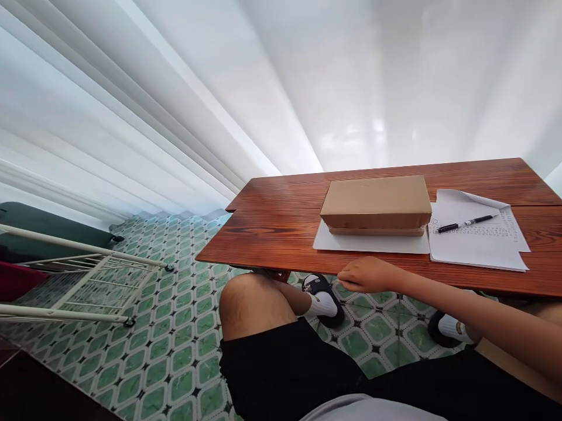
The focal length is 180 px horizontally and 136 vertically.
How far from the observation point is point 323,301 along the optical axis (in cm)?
71.7

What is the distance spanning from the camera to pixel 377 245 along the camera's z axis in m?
0.376

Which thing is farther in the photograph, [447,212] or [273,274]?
[273,274]

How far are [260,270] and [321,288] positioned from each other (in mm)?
346

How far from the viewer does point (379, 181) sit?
0.361 m

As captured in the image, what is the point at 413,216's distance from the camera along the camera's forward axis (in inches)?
11.14

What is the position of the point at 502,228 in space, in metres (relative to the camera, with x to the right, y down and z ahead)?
(0.466, 0.051, 0.286)

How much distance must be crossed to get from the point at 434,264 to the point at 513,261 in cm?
13.3

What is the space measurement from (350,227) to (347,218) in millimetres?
35

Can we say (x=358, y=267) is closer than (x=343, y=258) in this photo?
Yes

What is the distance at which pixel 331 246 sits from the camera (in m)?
0.425

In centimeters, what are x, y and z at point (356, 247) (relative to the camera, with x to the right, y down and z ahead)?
(17.1, 11.3, 39.8)

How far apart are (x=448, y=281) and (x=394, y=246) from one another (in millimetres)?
123

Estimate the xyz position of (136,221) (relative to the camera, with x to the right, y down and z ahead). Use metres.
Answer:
(-1.336, 0.148, 2.244)

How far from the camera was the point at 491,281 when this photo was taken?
234mm

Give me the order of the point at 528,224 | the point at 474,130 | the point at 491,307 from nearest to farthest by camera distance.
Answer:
the point at 491,307
the point at 528,224
the point at 474,130

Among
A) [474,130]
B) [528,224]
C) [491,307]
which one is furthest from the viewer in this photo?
[474,130]

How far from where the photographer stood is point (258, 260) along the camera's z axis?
1.700 ft

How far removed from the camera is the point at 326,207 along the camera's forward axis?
0.381 metres

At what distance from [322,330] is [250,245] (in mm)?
577

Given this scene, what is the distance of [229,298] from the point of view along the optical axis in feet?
1.484

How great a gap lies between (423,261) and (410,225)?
0.110 m
